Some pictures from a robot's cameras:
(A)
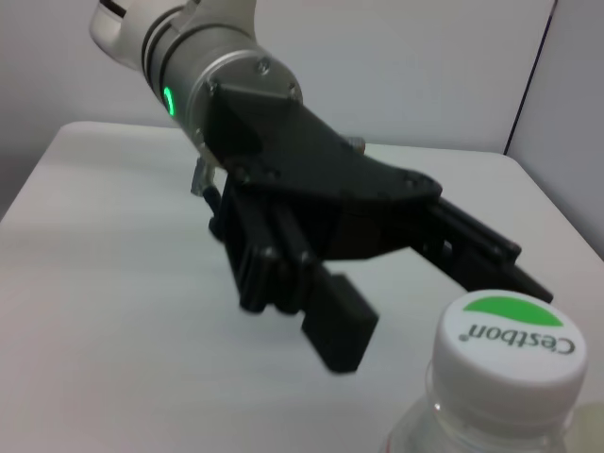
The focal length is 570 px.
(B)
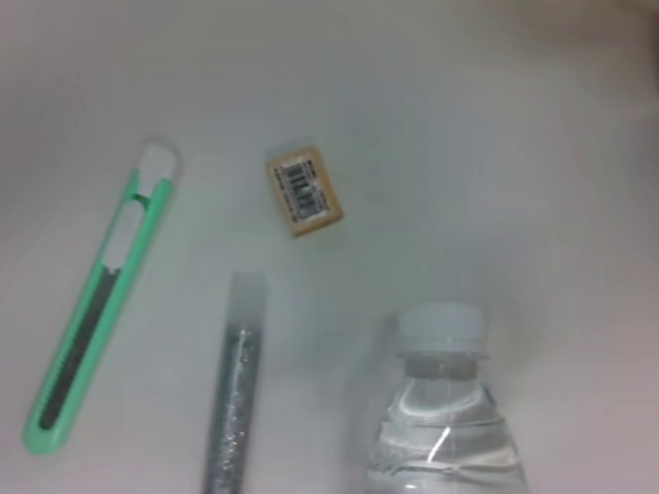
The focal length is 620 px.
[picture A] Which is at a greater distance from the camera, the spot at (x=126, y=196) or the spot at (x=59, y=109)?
The spot at (x=59, y=109)
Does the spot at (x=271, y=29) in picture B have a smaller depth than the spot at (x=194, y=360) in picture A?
Yes
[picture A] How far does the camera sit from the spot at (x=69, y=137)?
25.3 inches
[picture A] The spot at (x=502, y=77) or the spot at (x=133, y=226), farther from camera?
The spot at (x=502, y=77)
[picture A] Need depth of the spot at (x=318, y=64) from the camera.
28.0 inches
